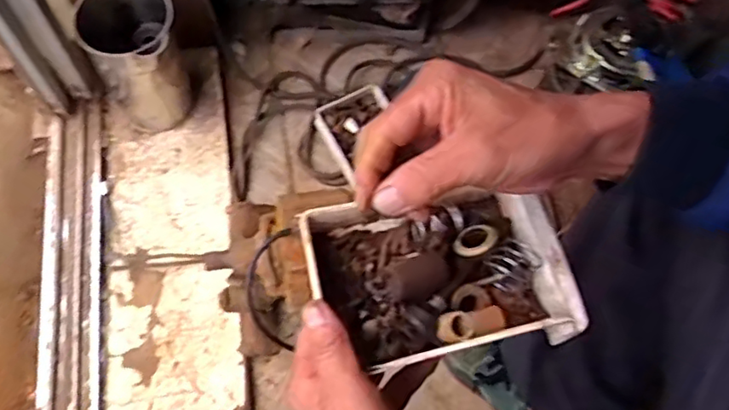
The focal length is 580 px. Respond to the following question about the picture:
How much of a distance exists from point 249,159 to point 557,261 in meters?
0.614

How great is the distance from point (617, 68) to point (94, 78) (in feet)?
2.405

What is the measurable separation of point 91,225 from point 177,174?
0.147 metres

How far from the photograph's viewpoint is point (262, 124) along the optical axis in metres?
0.922

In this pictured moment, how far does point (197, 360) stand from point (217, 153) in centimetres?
32.0

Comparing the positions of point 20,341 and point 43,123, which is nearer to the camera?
point 20,341

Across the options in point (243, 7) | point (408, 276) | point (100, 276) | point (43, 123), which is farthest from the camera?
point (243, 7)

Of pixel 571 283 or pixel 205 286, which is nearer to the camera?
pixel 571 283

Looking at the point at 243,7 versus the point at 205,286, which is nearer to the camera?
the point at 205,286

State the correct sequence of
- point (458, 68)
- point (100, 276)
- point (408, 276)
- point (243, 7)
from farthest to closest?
point (243, 7) → point (100, 276) → point (408, 276) → point (458, 68)

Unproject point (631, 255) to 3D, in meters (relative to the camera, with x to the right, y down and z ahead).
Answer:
(0.216, 0.040, 0.498)

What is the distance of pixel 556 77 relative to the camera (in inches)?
31.53

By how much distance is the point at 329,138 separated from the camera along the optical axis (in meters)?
0.904

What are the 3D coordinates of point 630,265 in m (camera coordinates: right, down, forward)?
(0.217, 0.049, 0.502)

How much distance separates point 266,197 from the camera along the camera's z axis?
35.45 inches

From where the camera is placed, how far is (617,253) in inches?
19.89

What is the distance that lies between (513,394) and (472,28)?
0.624 meters

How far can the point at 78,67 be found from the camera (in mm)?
839

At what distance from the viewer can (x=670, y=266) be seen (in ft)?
1.566

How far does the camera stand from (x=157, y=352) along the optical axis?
2.554 ft

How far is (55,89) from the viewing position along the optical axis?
0.851 metres

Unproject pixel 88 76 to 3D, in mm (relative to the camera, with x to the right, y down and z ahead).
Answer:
(-426, -198, 854)

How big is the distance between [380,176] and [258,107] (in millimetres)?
691
